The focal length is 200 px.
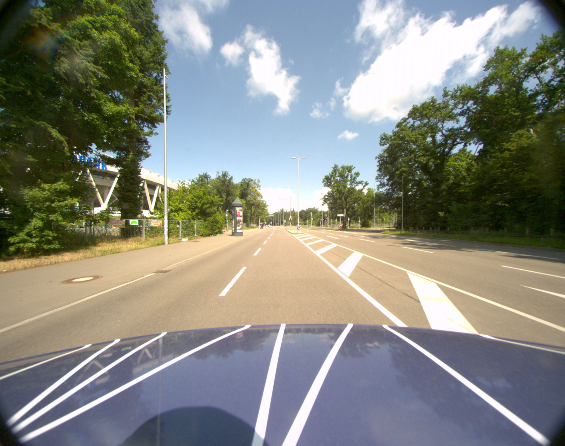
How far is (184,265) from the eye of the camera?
880 centimetres

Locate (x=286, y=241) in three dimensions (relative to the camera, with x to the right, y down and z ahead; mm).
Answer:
(282, 1634, 19504)

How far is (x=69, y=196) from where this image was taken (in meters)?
11.8

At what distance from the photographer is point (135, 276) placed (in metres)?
6.95

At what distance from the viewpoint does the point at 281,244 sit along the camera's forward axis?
15.9 m

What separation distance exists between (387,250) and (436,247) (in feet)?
11.2

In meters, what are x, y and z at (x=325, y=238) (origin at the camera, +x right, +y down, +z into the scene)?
(4.60, 1.46, 21.79)

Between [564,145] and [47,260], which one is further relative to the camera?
[564,145]

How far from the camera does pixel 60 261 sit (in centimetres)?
881

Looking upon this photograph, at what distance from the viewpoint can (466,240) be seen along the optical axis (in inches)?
628

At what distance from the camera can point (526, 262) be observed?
24.9ft

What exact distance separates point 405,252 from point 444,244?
709 cm

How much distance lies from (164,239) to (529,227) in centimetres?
2986

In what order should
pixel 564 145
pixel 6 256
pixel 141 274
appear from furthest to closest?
1. pixel 564 145
2. pixel 6 256
3. pixel 141 274

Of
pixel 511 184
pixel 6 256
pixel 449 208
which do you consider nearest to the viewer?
pixel 6 256

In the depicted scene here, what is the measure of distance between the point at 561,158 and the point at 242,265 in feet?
74.9

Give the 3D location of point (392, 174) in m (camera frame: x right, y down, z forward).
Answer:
(19.58, -9.24, 35.85)

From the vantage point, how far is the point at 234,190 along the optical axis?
7035cm

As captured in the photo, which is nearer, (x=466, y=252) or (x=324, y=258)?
(x=324, y=258)

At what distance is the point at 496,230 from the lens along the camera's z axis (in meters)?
20.1

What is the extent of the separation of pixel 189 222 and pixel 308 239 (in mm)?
12558

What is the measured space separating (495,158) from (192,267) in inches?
1343

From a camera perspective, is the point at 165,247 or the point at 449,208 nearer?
the point at 165,247
